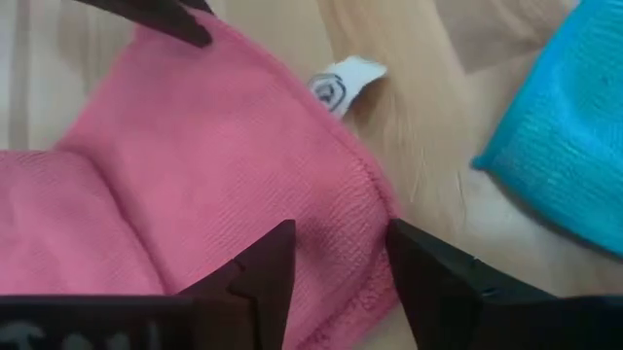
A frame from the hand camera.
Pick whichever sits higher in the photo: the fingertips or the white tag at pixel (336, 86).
The white tag at pixel (336, 86) is higher in the photo.
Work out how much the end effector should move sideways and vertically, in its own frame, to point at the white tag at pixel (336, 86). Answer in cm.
Move 0.2 cm left and 4.6 cm up.
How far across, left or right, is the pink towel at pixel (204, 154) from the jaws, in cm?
About 5.6 cm left, I think.
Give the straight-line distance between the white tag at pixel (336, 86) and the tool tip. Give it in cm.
5.3 cm, roughly.
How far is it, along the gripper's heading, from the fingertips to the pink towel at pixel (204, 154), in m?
Approx. 0.032 m.
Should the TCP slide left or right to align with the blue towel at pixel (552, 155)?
I'd say right.
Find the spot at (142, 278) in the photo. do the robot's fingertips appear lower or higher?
In the photo, the robot's fingertips appear higher than the spot at (142, 278).
